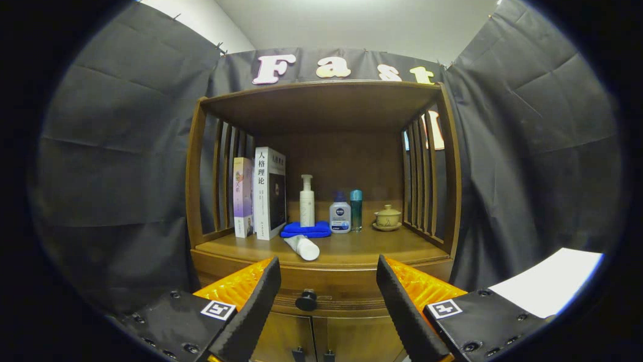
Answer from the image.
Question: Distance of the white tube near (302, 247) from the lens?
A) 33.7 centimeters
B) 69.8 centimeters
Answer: A) 33.7 centimeters

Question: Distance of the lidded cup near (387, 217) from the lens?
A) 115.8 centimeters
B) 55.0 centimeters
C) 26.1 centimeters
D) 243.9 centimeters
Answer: B) 55.0 centimeters

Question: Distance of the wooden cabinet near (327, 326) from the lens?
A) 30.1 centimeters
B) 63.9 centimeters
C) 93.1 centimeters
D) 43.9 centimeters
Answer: A) 30.1 centimeters

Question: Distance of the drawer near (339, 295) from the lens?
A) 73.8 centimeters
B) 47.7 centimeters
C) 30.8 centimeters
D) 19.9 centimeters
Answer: C) 30.8 centimeters

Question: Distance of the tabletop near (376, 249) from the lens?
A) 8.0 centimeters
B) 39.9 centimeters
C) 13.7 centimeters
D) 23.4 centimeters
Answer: B) 39.9 centimeters

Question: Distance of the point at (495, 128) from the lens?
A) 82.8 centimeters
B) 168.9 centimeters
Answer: A) 82.8 centimeters

